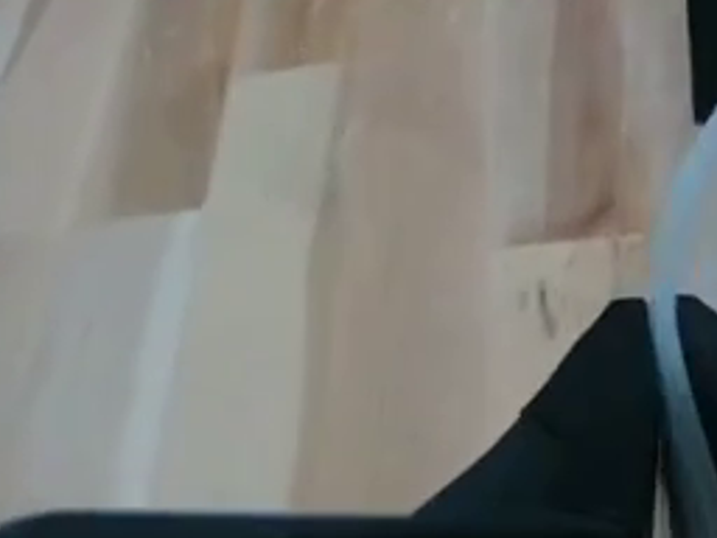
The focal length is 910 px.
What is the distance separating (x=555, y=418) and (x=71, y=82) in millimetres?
302

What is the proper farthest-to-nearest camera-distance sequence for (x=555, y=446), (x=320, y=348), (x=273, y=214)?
1. (x=273, y=214)
2. (x=320, y=348)
3. (x=555, y=446)

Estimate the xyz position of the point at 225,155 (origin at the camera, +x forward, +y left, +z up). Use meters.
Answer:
(0.303, 0.041, 0.037)

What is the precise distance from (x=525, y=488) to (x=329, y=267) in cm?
20.7

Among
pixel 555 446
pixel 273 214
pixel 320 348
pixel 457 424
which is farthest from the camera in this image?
pixel 273 214

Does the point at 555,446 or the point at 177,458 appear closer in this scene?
the point at 555,446

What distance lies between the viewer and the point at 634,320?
0.310ft

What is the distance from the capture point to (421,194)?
27.2 cm

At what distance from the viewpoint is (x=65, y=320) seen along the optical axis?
28.8 cm

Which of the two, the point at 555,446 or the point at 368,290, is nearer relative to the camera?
the point at 555,446

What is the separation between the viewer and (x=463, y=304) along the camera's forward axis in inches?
9.82

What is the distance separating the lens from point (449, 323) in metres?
0.25

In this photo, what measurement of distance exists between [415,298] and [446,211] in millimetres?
29

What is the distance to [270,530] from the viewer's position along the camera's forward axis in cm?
3.8

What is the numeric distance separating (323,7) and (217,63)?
0.04 meters

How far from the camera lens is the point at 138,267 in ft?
0.95

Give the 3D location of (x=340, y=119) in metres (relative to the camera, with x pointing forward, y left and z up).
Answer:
(0.296, 0.005, 0.048)

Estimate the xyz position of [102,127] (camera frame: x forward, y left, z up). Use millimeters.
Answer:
(325, 84, 48)

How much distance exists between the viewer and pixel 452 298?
25.2 centimetres

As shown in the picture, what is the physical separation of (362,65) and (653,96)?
98 mm

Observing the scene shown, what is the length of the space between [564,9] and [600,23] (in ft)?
0.05

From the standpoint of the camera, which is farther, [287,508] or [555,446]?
[287,508]

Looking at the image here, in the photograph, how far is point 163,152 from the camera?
0.31 metres
